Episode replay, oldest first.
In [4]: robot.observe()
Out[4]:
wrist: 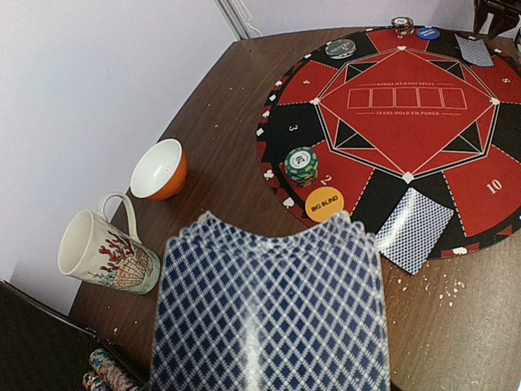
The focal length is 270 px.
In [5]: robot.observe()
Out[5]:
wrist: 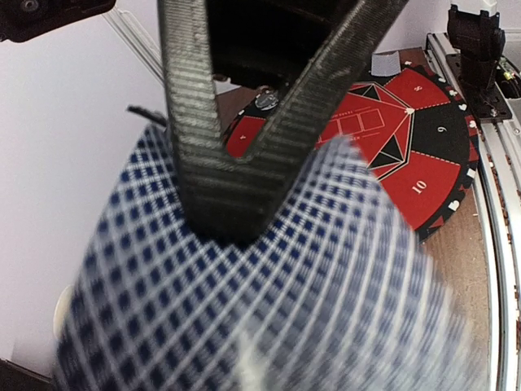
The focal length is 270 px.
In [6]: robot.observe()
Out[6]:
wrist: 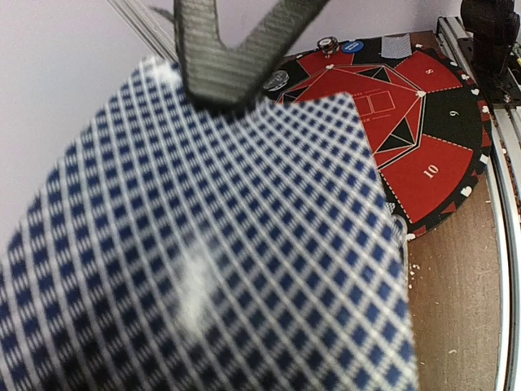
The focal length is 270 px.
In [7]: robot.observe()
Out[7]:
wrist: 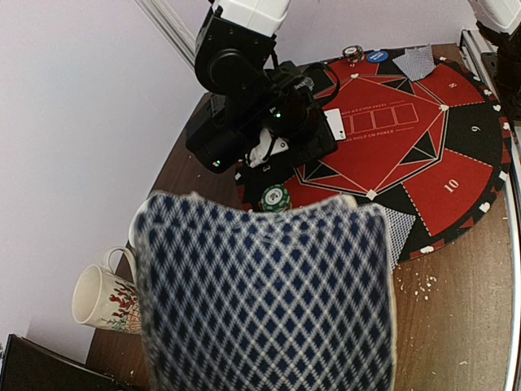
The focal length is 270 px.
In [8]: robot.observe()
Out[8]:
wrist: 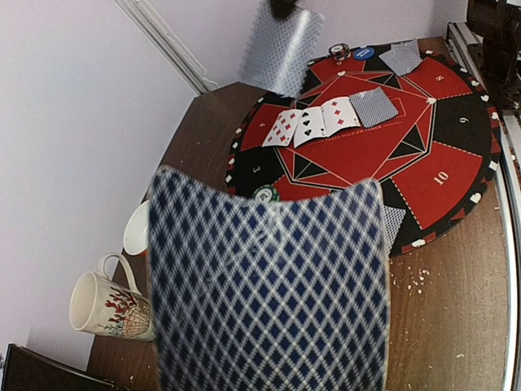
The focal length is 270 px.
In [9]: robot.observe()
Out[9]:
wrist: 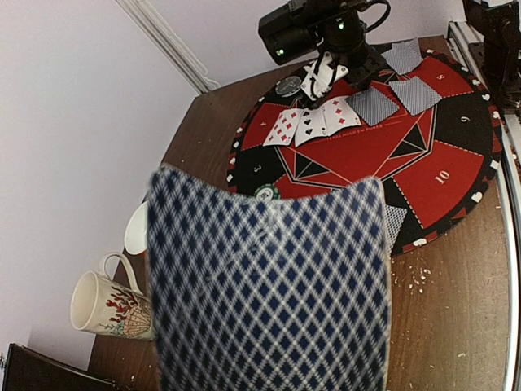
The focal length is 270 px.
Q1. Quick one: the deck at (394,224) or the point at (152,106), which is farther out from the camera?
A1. point at (152,106)

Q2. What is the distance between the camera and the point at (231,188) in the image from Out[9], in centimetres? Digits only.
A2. 48.2

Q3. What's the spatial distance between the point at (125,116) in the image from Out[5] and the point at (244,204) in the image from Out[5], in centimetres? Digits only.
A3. 73.4

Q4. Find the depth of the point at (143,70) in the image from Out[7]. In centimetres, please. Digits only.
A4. 60.8

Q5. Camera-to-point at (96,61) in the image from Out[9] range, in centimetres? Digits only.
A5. 51.2

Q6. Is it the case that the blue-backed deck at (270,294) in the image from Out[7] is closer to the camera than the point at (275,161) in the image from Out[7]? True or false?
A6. True.

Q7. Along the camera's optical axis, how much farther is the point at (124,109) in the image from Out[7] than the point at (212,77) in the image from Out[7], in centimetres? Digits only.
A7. 37.1

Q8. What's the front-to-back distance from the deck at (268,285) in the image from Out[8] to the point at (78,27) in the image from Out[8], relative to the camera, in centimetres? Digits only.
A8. 40.5

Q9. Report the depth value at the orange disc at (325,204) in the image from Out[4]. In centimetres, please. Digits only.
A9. 32.8

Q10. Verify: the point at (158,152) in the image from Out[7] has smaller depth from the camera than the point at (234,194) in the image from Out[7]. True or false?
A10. False.

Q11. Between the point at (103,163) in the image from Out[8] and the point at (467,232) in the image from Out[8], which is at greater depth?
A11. point at (103,163) in the image from Out[8]

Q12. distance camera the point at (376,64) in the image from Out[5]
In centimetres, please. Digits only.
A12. 48.8

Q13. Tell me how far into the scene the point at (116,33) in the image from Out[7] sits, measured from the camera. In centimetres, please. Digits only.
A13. 52.5

